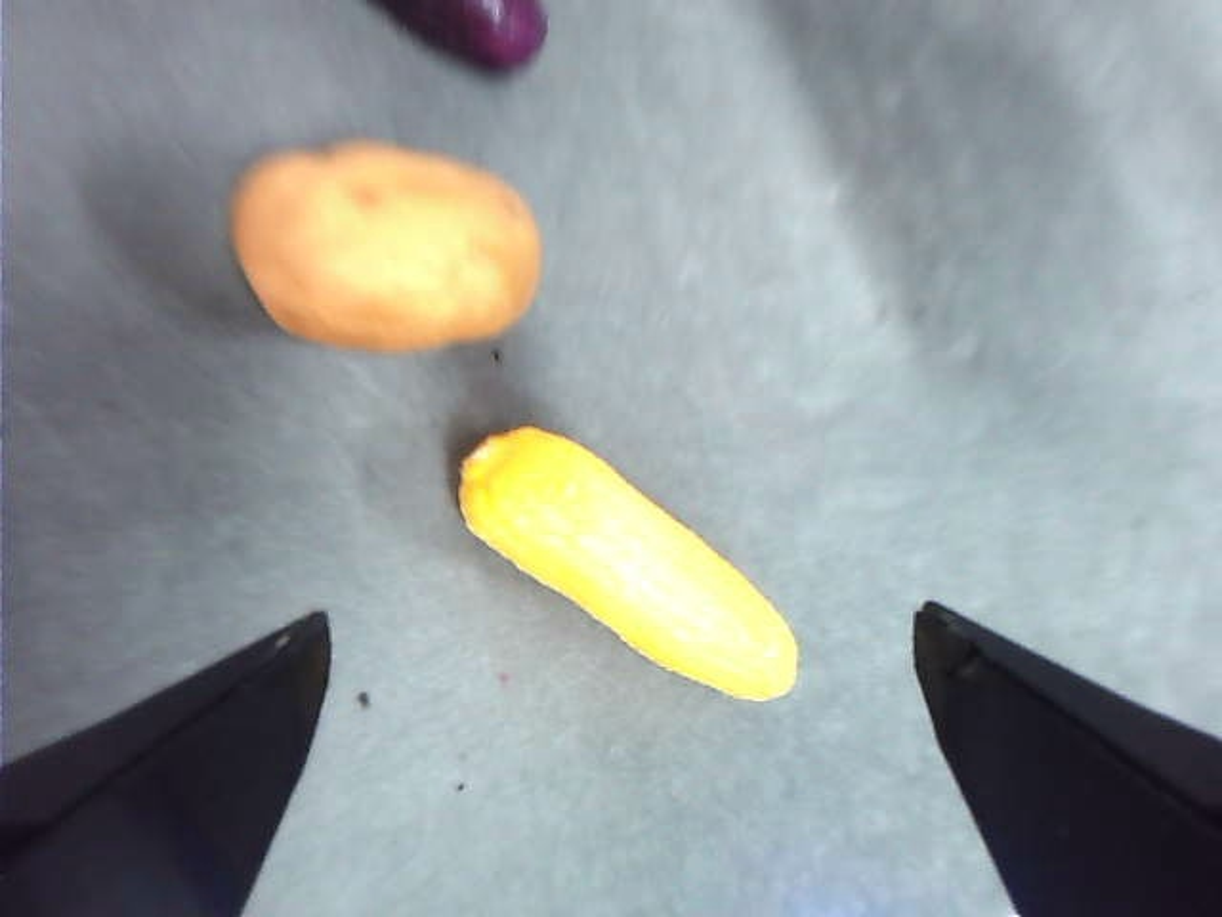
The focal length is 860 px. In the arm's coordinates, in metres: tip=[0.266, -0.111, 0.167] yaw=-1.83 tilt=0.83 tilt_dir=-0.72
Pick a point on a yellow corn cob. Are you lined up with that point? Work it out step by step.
Yellow corn cob: pixel (541, 497)
Spot straight below the gripper: (404, 715)
Offset right in the picture: about 0.025 m
Offset up in the picture: about 0.059 m
Picture right, in the arm's axes = (cos(yaw), sin(yaw)) = (cos(-1.83), sin(-1.83)) = (-0.256, -0.967)
Picture up, in the arm's axes = (-sin(yaw), cos(yaw)) = (0.967, -0.256)
Move = offset right * picture right + offset up * picture up = 0.025 * (-0.256, -0.967) + 0.059 * (0.967, -0.256) = (0.051, -0.039) m
Goal = tip + move = (0.266, -0.111) + (0.051, -0.039) = (0.317, -0.150) m
Length of the move = sqrt(0.051^2 + (-0.039)^2) = 0.064 m
Lined up (within 0.02 m)? 0.064 >= 0.02, so no
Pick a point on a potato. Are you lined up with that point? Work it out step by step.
Potato: pixel (375, 247)
Spot straight below the gripper: (404, 715)
Offset right in the picture: about -0.032 m
Offset up in the picture: about 0.121 m
Picture right, in the arm's axes = (cos(yaw), sin(yaw)) = (cos(-1.83), sin(-1.83)) = (-0.256, -0.967)
Picture up, in the arm's axes = (-sin(yaw), cos(yaw)) = (0.967, -0.256)
Move = offset right * picture right + offset up * picture up = -0.032 * (-0.256, -0.967) + 0.121 * (0.967, -0.256) = (0.125, 0.000) m
Goal = tip + move = (0.266, -0.111) + (0.125, 0.000) = (0.391, -0.111) m
Length of the move = sqrt(0.125^2 + 0.000^2) = 0.125 m
Lined up (within 0.02 m)? 0.125 >= 0.02, so no
